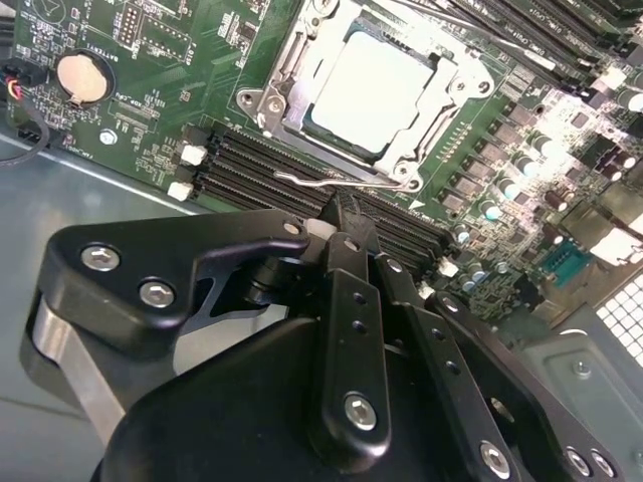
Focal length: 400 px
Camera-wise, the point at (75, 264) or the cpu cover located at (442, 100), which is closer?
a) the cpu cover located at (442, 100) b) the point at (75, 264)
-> b)
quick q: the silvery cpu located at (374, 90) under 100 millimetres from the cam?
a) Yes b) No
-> b)
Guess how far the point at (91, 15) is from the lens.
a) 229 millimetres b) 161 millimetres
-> b)
